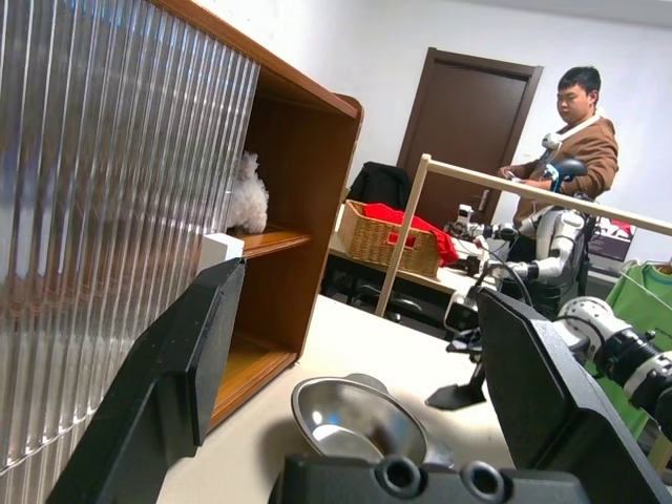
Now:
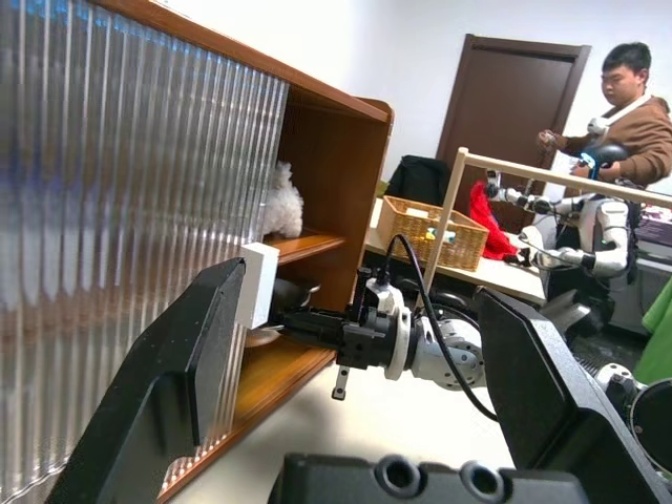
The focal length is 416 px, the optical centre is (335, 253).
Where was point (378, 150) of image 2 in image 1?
[347, 147]
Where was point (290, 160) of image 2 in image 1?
[256, 151]
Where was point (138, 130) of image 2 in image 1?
[92, 97]
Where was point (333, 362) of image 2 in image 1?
[294, 365]
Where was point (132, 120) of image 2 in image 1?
[87, 84]
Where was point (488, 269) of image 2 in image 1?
[447, 275]
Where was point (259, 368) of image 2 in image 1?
hidden
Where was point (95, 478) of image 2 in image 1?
on the gripper
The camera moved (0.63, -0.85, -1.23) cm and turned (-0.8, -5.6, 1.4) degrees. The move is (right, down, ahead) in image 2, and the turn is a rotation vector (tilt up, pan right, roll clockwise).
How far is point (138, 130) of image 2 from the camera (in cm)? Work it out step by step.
Same point in image 1: (92, 97)
Lens distortion: small
Without the rotation = (92, 97) rotated by (0.8, 5.6, -1.4) degrees = (139, 104)
Shift in y = 104 - 130 = -26 px
Pixels from centre = 104 - 253 = -149 px
Depth = (focal length · move down - pixels from centre · move ahead) / shift = (416 · (-0.85) - (-149) · (-1.23)) / (-26) = (-353.6 - 183.27) / (-26) = -536.87 / (-26) = 20.6 cm
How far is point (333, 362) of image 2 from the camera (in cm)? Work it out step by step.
Same point in image 1: (294, 365)
Lens distortion: small
Without the rotation = (294, 365) rotated by (0.8, 5.6, -1.4) degrees = (338, 359)
Shift in x = 338 - 333 = 5 px, too small to triangulate
Depth by eye ≈ 55.7 cm
